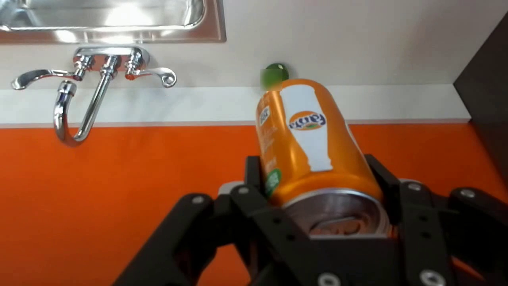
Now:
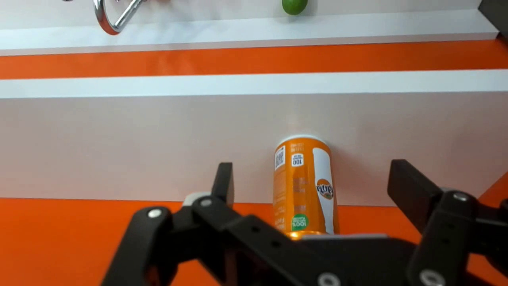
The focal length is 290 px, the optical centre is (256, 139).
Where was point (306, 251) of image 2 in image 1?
on the gripper
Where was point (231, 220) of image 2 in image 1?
on the gripper
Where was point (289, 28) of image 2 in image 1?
hidden
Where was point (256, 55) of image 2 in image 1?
[235, 137]
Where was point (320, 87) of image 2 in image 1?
out of view
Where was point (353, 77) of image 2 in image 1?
out of view
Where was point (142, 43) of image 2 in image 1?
[111, 120]
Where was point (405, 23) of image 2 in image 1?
[383, 101]
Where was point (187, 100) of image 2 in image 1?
out of view
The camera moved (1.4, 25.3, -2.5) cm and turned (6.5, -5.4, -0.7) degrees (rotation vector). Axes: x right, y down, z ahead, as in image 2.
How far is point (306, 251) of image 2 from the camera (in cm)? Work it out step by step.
In image 1: it moves with the camera, so can't triangulate
Estimated depth ≈ 7.9 cm
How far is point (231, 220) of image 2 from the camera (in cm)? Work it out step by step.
In image 1: it moves with the camera, so can't triangulate
Estimated depth ≈ 9.9 cm
